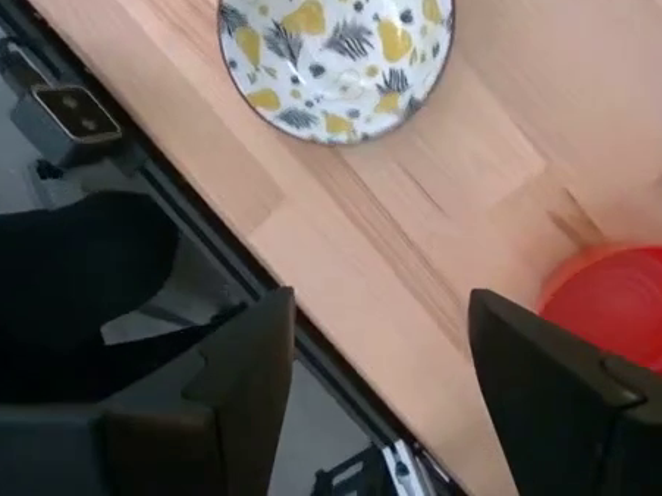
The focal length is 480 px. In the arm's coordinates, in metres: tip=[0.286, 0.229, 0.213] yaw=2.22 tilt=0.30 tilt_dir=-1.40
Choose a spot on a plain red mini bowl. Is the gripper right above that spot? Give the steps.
Plain red mini bowl: pixel (656, 303)
Spot straight below the gripper: (450, 193)
Gap right in the picture ≈ 0.133 m
Gap up in the picture ≈ -0.068 m
Picture right, in the arm's axes = (cos(yaw), sin(yaw)) = (cos(2.22), sin(2.22)) = (-0.605, 0.797)
Picture up, in the arm's axes = (-sin(yaw), cos(yaw)) = (-0.797, -0.605)
Move = gap right × picture right + gap up × picture up = 0.133 × (-0.605, 0.797) + (-0.068) × (-0.797, -0.605) = (-0.026, 0.147) m
New position = tip + move = (0.286, 0.229) + (-0.026, 0.147) = (0.260, 0.376) m
Distance to move = √((-0.026)² + 0.147²) = 0.149 m
Lined up (within 0.02 m)? 0.149 ≥ 0.02, so no
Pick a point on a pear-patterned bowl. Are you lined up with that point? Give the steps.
Pear-patterned bowl: pixel (336, 33)
Spot straight below the gripper: (450, 193)
Gap right in the picture ≈ -0.070 m
Gap up in the picture ≈ 0.097 m
Picture right, in the arm's axes = (cos(yaw), sin(yaw)) = (cos(2.22), sin(2.22)) = (-0.605, 0.797)
Picture up, in the arm's axes = (-sin(yaw), cos(yaw)) = (-0.797, -0.605)
Move = gap right × picture right + gap up × picture up = -0.070 × (-0.605, 0.797) + 0.097 × (-0.797, -0.605) = (-0.035, -0.114) m
New position = tip + move = (0.286, 0.229) + (-0.035, -0.114) = (0.251, 0.115) m
Distance to move = √((-0.035)² + (-0.114)²) = 0.119 m
Lined up (within 0.02 m)? 0.119 ≥ 0.02, so no
